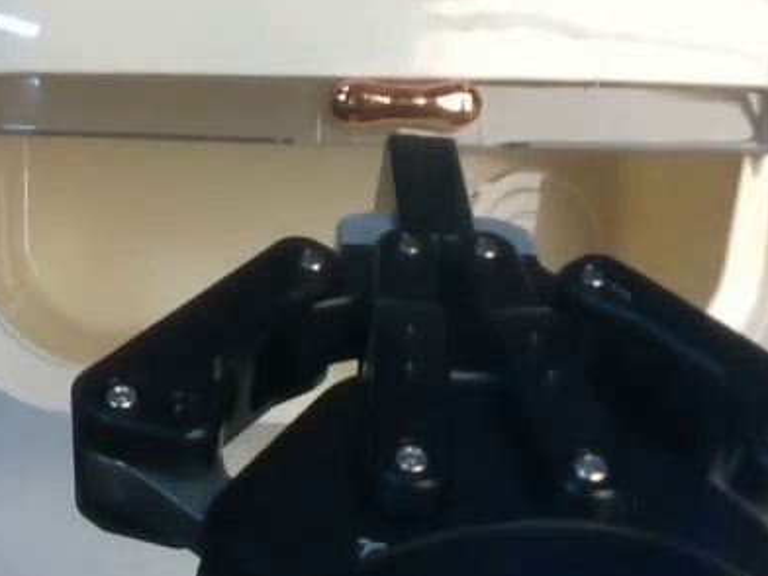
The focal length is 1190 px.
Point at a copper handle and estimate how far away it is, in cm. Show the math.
Position in the image: (445, 104)
Endpoints: (332, 104), (480, 104)
Apparent size = 480 - 332 = 148 px
Real size ≈ 4.4 cm
Depth = focal length × real size / apparent size = 1190 × 4.4 / 148 = 35.4 cm
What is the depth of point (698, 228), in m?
0.514
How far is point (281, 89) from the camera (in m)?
0.349
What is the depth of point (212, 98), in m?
0.349
